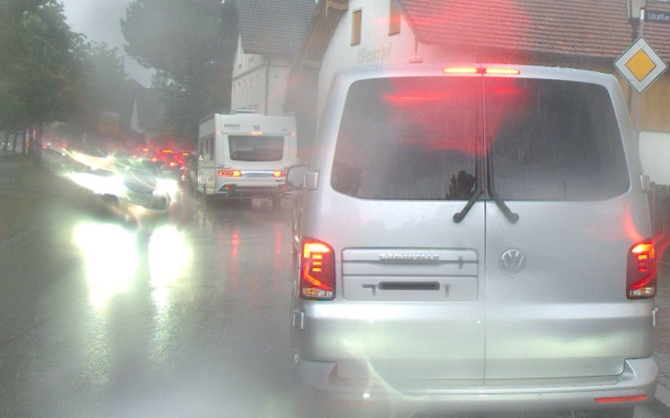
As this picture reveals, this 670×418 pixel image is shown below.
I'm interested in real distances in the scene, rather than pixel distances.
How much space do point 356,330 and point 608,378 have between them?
48.1 inches

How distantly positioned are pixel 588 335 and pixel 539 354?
0.86 feet

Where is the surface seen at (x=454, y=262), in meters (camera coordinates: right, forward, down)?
(0.56, 4.68, 0.24)

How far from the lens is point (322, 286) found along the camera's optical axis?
4.77m

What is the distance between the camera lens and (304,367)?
15.2 ft

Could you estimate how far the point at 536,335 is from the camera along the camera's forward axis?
15.2ft

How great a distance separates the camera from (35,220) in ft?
68.9

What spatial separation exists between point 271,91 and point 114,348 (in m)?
48.7

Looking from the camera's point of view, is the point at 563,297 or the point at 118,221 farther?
the point at 118,221

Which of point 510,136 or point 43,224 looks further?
point 43,224

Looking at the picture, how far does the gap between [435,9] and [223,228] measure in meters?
9.85

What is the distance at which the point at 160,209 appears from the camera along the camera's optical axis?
2420cm

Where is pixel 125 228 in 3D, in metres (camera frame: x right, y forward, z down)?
(-4.85, 23.96, 0.42)

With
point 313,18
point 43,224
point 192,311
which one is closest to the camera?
point 192,311

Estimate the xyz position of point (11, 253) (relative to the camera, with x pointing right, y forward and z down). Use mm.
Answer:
(-4972, 16071, 638)

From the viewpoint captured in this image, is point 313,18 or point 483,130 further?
point 313,18

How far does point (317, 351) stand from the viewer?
15.5ft

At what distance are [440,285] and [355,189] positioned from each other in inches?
23.1

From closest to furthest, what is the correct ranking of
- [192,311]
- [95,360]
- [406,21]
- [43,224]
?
[95,360], [192,311], [43,224], [406,21]

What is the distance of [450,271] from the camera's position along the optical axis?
4691 mm

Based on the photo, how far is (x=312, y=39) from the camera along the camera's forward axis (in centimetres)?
4089

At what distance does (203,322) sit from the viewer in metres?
9.40

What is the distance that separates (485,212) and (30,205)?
74.3 feet
